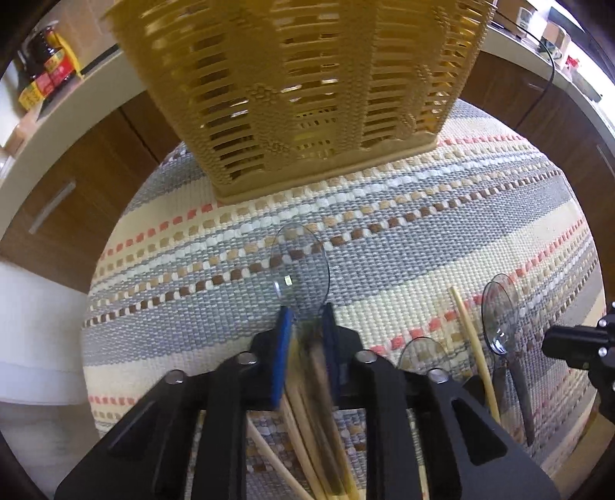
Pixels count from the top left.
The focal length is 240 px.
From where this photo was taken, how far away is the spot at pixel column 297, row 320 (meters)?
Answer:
approx. 0.130 meters
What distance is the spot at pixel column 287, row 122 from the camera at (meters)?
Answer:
approx. 0.107 meters
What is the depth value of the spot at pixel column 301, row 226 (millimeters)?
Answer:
approx. 148 millimeters
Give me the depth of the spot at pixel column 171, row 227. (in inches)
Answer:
approx. 6.1 inches
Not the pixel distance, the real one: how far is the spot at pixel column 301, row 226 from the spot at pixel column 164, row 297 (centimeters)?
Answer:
approx. 10.5 centimeters
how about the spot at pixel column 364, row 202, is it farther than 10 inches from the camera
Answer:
no
